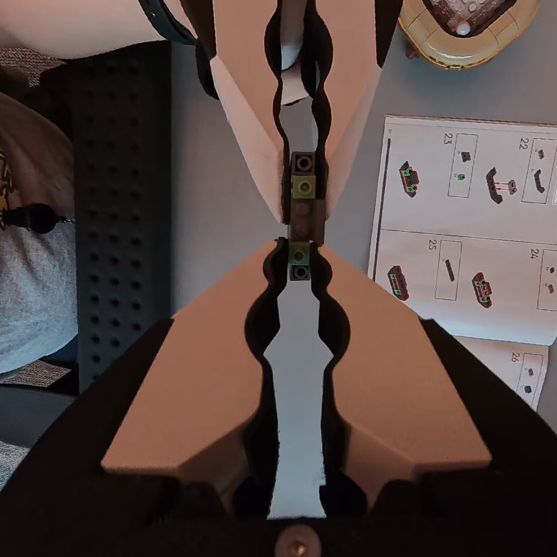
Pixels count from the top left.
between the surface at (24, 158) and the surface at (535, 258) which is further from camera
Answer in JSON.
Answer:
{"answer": "surface at (24, 158)"}
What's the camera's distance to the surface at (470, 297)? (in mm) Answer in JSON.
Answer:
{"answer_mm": 351}
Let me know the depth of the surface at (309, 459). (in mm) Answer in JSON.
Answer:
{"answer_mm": 423}
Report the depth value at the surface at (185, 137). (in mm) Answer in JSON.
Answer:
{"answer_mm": 384}
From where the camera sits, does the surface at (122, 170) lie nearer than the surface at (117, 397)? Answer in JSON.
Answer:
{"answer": false}
